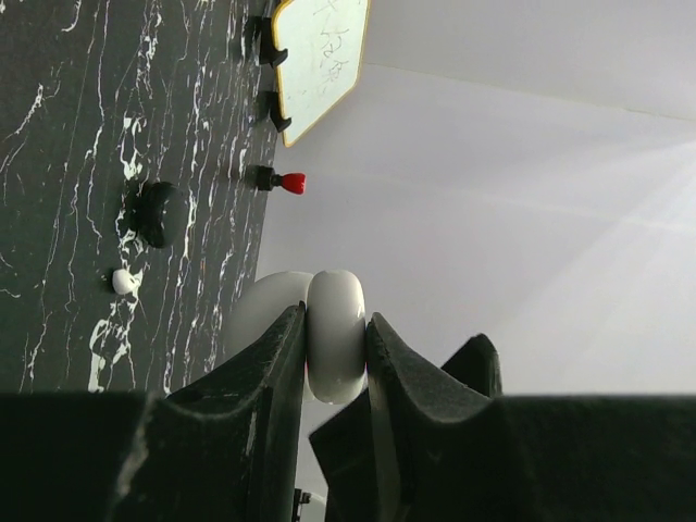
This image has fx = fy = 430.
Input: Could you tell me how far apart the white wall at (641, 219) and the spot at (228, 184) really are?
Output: 82.1 centimeters.
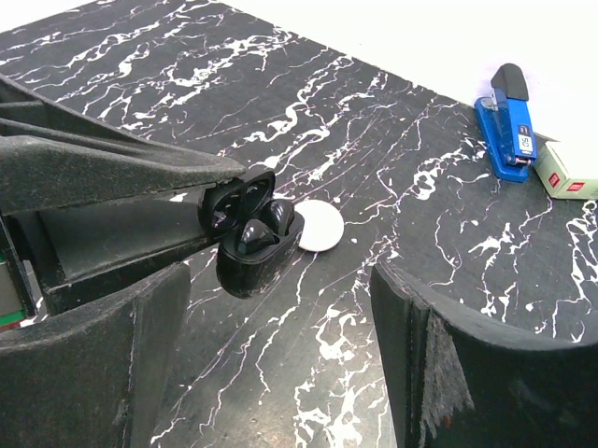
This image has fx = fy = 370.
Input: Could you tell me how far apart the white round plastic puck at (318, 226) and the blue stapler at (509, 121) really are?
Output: 25.6 centimeters.
